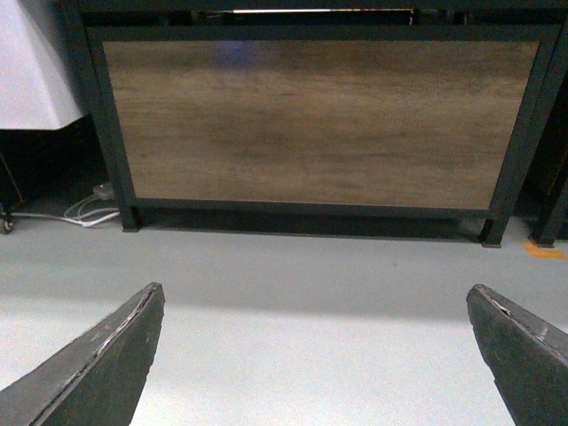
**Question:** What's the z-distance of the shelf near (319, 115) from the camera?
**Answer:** Approximately 83.8 centimeters.

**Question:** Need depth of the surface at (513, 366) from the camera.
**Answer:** It's about 8.3 centimeters away.

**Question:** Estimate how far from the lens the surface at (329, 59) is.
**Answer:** Roughly 77.1 centimeters.

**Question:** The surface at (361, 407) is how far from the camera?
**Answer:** Around 59.6 centimeters.

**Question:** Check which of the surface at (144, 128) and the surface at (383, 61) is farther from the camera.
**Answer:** The surface at (144, 128) is the farther one.

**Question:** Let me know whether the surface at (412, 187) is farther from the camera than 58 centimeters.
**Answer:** yep

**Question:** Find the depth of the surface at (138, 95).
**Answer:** About 85.3 centimeters from the camera.

